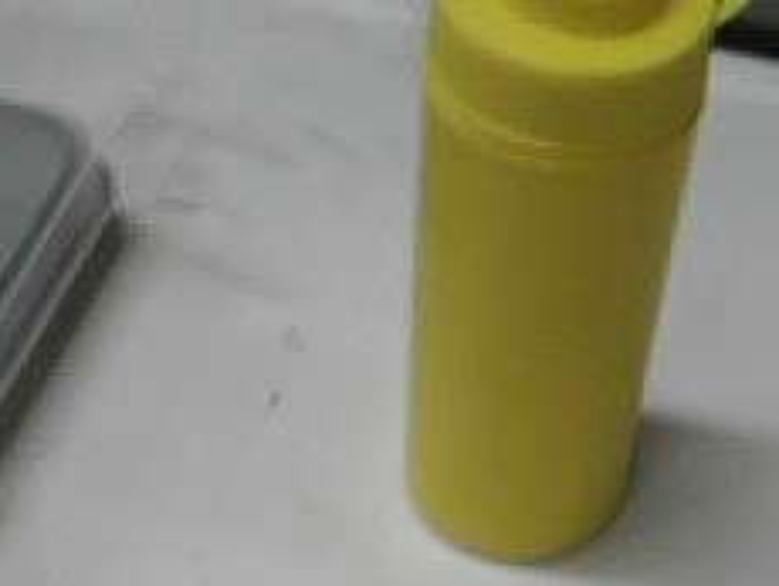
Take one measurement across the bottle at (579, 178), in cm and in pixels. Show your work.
Real span ≈ 5.7 cm
Edges: (421, 170), (681, 184)
Span in the image = sqrt((681 - 421)^2 + (184 - 170)^2) = 260 px
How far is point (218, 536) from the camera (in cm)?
45.5
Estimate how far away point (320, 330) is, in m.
0.507
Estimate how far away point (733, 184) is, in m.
0.570
